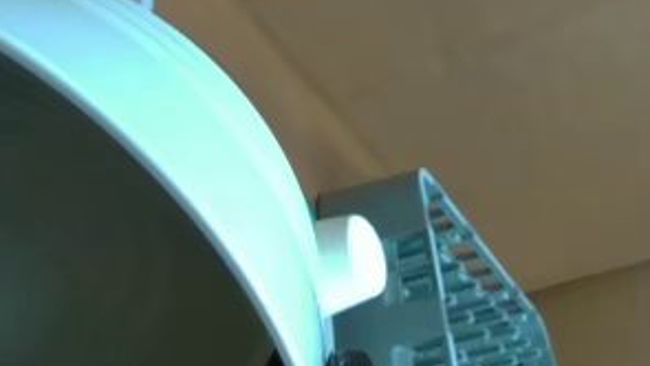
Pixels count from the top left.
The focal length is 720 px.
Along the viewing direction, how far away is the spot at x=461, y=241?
79.3cm

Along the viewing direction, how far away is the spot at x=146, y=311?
11.8cm

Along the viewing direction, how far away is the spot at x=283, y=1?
68.7cm

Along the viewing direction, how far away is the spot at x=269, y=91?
66.9cm

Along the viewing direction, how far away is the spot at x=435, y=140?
89.4cm

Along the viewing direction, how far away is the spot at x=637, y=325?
122.1cm

